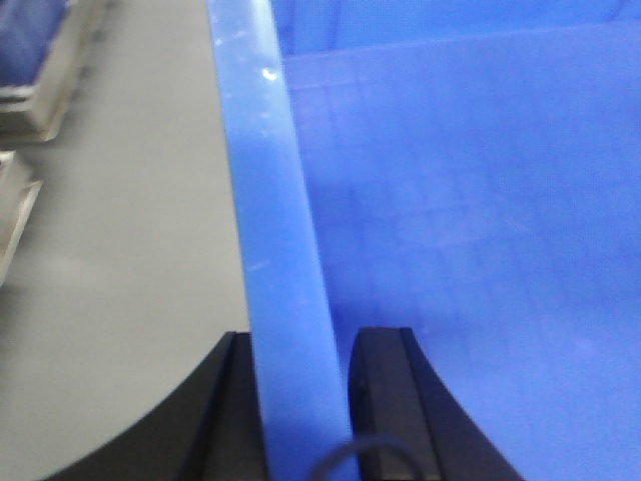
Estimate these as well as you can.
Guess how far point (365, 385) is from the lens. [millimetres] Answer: About 90 millimetres
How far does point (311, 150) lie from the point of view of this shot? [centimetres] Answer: About 30.5 centimetres
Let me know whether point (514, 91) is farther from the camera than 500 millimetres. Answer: Nope
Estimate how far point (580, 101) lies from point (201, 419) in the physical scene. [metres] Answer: About 0.319 metres
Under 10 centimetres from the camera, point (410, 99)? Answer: Nope
